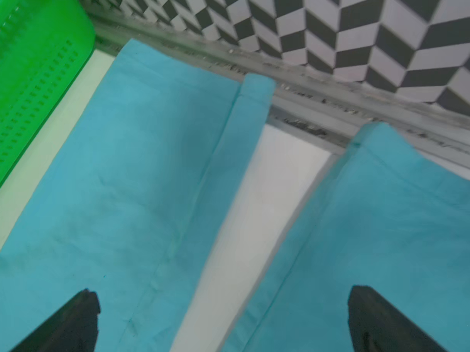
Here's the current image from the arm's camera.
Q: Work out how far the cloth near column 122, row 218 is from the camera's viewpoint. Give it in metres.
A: 0.211
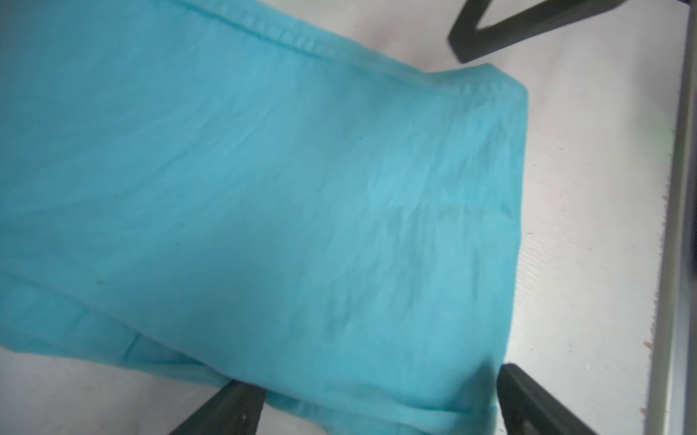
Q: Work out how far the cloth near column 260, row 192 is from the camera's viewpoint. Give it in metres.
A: 0.114
